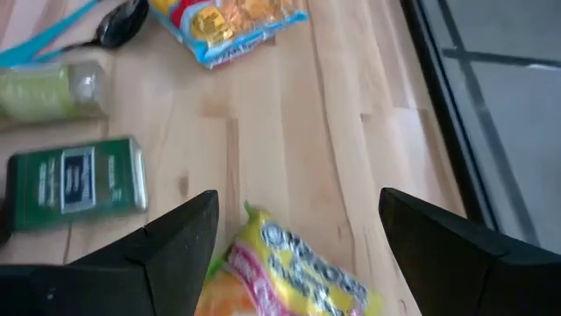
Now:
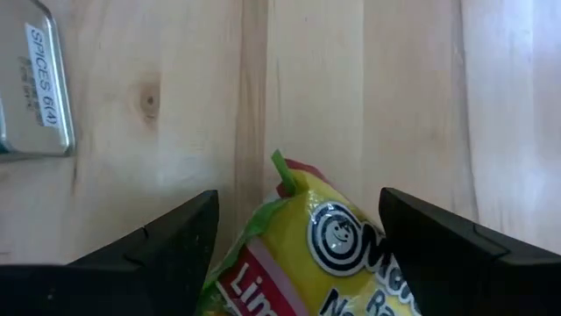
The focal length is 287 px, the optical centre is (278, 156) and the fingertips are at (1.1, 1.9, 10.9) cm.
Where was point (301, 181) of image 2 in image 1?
[257, 213]
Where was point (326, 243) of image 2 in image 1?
[268, 237]
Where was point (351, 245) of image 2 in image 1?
[280, 237]
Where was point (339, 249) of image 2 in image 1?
[275, 239]
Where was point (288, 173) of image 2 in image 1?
[251, 210]
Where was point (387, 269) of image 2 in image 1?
[296, 246]
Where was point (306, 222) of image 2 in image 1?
[259, 230]
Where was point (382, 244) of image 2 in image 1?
[295, 237]
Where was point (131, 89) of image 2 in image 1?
[175, 180]
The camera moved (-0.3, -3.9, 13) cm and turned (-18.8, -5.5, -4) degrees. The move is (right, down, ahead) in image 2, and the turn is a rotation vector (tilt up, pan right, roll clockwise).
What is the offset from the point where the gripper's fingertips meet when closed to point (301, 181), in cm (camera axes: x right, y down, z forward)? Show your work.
In image 1: (257, 213)
Lens distortion: small
With the camera's turn undone = (257, 213) rotated by (18.8, 5.5, 4) degrees = (284, 117)
Shift in y = 117 − 181 = -64 px
Pixels from centre = 117 − 156 = -39 px
Depth = (focal length × move down − pixels from centre × move ahead) ÷ shift = (287 × (-3.9) − (-39) × 13) ÷ (-64) = (-1119.3 − (-507)) ÷ (-64) = -612.3 ÷ (-64) = 9.6 cm
Right of the camera = (x − centre x) × depth ÷ focal length = (301 − 278) × 9.6 ÷ 287 = 0.8 cm
Down from the camera = (y − centre y) × depth ÷ focal length = (181 − 156) × 9.6 ÷ 287 = 0.8 cm
From the fingertips = (right, down, depth) − fingertips = (0.8, 0.8, 9.6) − (1.1, 1.9, 10.9) = (-0.3, -1.1, -1.3) cm
Is that point where the fingertips would close? maybe
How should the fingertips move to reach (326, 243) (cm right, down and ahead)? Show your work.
In image 1: (268, 237)
Lens distortion: small
With the camera's turn undone = (268, 237) rotated by (18.8, 5.5, 4) degrees = (293, 141)
Shift in y = 141 − 243 = -102 px
Pixels from centre = 141 − 156 = -15 px
Depth = (focal length × move down − pixels from centre × move ahead) ÷ shift = (287 × (-3.9) − (-15) × 13) ÷ (-102) = (-1119.3 − (-195)) ÷ (-102) = -924.3 ÷ (-102) = 9.1 cm
Right of the camera = (x − centre x) × depth ÷ focal length = (326 − 278) × 9.1 ÷ 287 = 1.5 cm
Down from the camera = (y − centre y) × depth ÷ focal length = (243 − 156) × 9.1 ÷ 287 = 2.8 cm
From the fingertips = (right, down, depth) − fingertips = (1.5, 2.8, 9.1) − (1.1, 1.9, 10.9) = (0.4, 0.9, -1.8) cm
Is that point where the fingertips would close? yes
